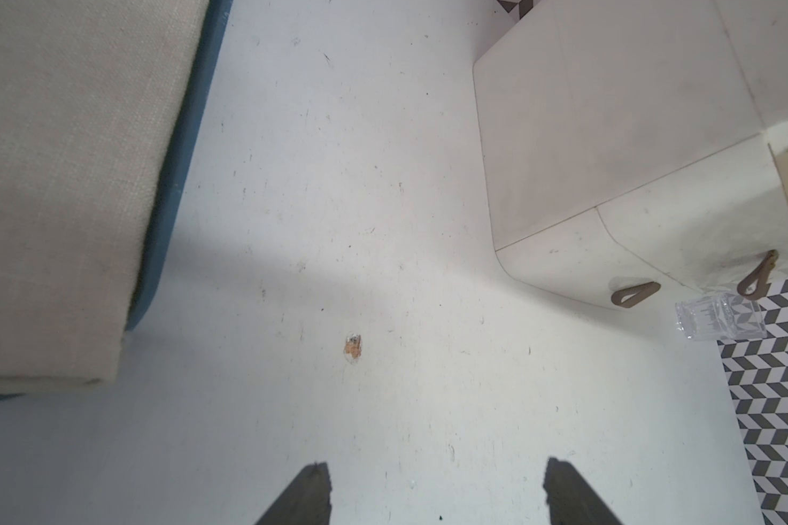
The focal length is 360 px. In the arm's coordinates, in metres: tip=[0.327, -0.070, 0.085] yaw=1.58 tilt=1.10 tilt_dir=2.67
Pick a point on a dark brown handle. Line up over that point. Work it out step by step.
Dark brown handle: pixel (629, 296)
Where the gripper would land: (305, 459)
Error right in the picture ≈ 0.254 m
Error up in the picture ≈ 0.112 m
Picture right, in the arm's axes = (cos(yaw), sin(yaw)) = (cos(1.58), sin(1.58)) = (-0.009, 1.000)
Picture up, in the arm's axes = (-sin(yaw), cos(yaw)) = (-1.000, -0.009)
Move = error right · picture right + error up · picture up = 0.254 · (-0.009, 1.000) + 0.112 · (-1.000, -0.009) = (-0.114, 0.253) m
New position = tip + move = (0.327, -0.070) + (-0.114, 0.253) = (0.213, 0.183) m
Length of the move = √((-0.114)² + 0.253²) = 0.277 m
Lined up before the move (within 0.02 m)? 0.277 ≥ 0.02, so no
